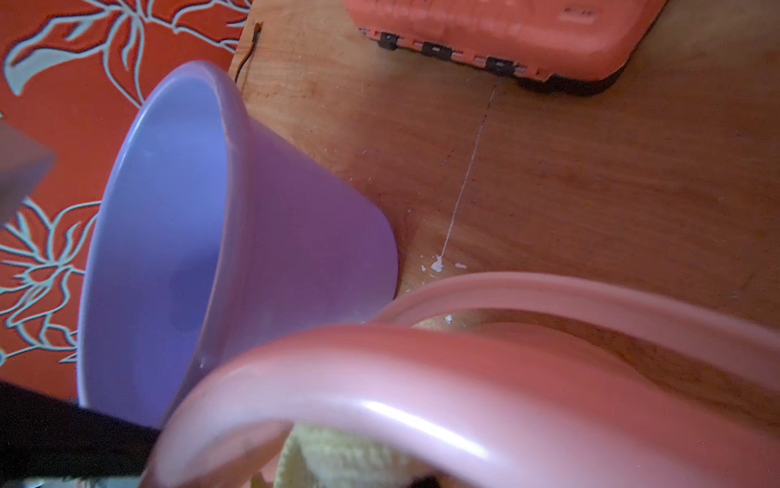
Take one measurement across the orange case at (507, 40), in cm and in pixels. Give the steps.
True span ≈ 22.6 cm
Edge pixels: (378, 40), (639, 40)
Span in pixels = 639 - 378 = 261 px
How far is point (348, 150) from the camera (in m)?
0.334
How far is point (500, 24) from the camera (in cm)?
19.2
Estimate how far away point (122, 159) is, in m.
0.216
